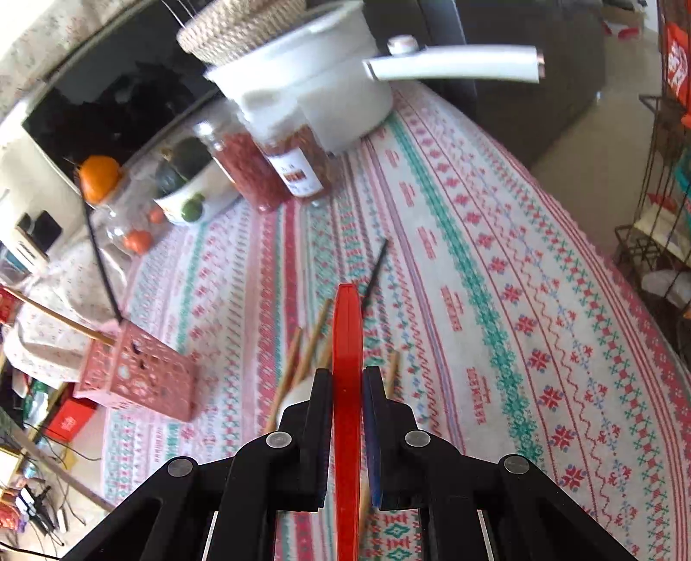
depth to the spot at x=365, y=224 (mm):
326
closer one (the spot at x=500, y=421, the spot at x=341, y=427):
spot at x=341, y=427
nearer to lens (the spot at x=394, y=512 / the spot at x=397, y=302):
spot at x=394, y=512
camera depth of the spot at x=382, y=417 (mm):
90
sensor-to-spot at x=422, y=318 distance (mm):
246
